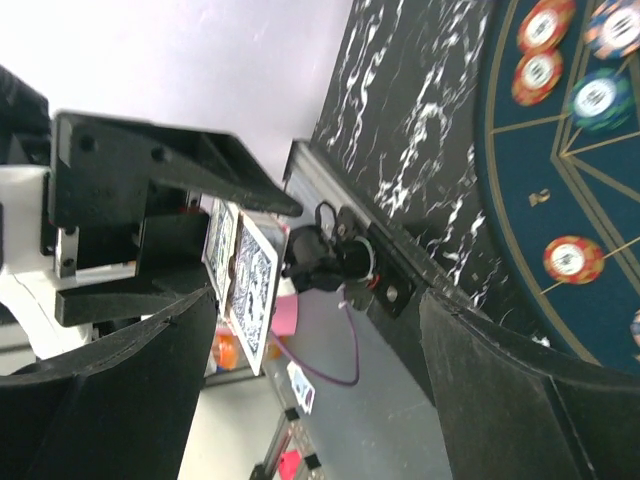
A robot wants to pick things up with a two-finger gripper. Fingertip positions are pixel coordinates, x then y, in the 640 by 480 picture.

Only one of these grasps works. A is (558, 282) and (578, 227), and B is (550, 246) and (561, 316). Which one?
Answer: A

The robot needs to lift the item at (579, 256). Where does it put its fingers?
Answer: [[566, 224], [584, 297]]

